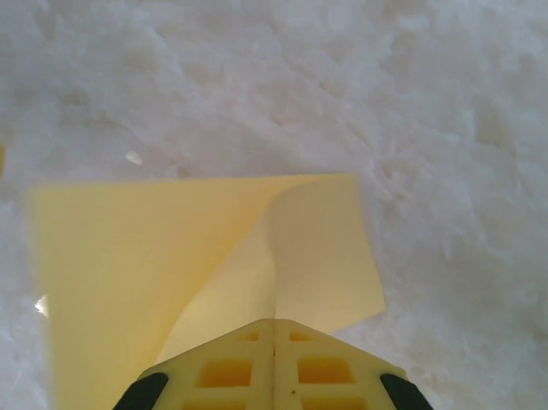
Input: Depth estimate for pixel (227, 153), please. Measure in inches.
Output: About 9 in.
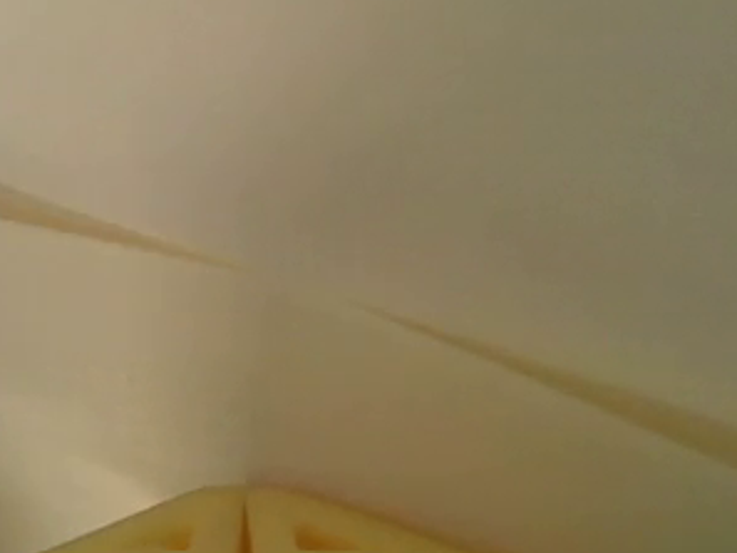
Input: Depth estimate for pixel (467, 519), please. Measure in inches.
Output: About 3 in.
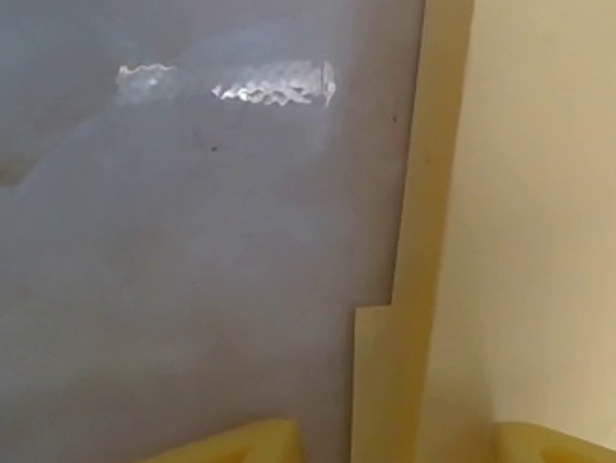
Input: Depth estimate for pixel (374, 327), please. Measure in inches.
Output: About 4 in.
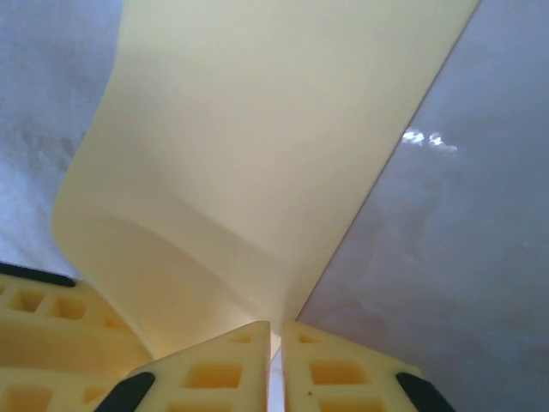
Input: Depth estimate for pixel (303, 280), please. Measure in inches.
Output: About 4 in.
